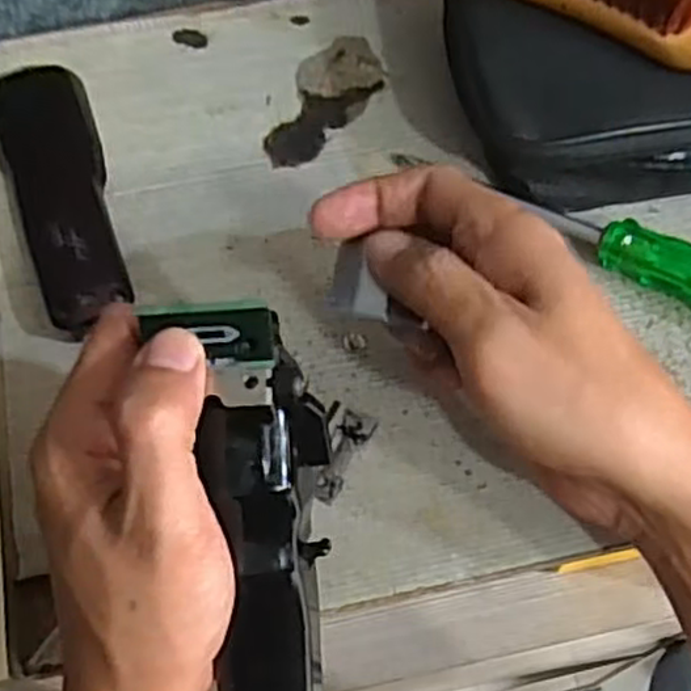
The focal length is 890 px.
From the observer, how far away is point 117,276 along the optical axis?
0.394 metres

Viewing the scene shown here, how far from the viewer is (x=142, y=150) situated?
1.423ft

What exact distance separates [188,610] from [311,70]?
0.279 m

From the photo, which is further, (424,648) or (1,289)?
(424,648)

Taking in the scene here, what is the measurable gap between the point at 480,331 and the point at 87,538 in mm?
133

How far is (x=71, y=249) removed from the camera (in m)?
0.391

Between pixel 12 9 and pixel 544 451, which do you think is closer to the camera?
pixel 544 451

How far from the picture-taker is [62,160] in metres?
0.423

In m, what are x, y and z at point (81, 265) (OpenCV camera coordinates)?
(-0.108, -0.031, 0.390)

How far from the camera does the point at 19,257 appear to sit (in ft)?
1.373

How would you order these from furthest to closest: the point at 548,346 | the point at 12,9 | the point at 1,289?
the point at 12,9 → the point at 1,289 → the point at 548,346

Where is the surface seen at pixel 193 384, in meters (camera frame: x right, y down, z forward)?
(-0.044, 0.013, 0.270)

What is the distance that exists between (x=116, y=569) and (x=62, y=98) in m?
0.261

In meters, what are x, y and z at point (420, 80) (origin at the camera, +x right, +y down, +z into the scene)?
(0.037, -0.124, 0.441)

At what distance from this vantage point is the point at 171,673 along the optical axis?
0.895 feet

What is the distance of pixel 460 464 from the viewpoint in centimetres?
35.4

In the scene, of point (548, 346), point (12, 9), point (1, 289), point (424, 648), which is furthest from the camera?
point (424, 648)

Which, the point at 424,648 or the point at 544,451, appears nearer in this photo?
the point at 544,451

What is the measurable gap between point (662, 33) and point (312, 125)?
6.31 inches

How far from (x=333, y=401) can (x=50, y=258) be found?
0.133 metres

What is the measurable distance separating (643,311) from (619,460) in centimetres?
13.4

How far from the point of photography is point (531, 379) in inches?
10.33

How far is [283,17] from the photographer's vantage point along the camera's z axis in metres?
0.465
